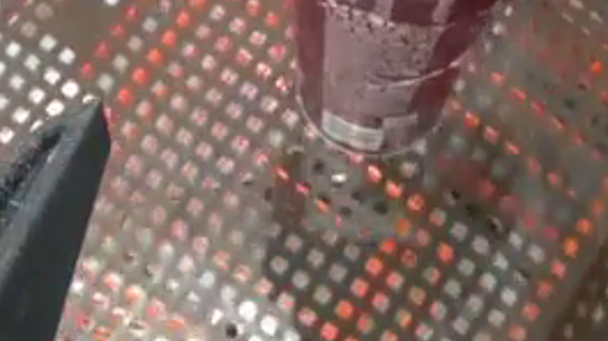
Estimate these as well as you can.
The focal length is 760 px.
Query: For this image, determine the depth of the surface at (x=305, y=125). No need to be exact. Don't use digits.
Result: thirty-four centimetres
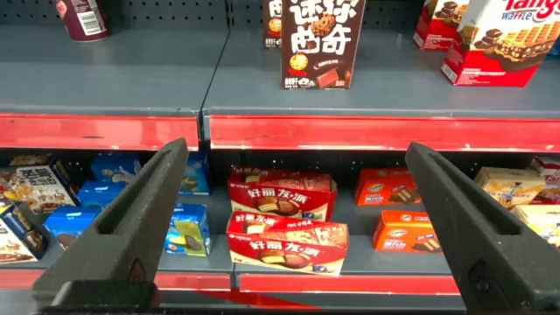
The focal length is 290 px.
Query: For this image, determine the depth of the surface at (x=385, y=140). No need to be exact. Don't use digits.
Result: thirty-seven centimetres
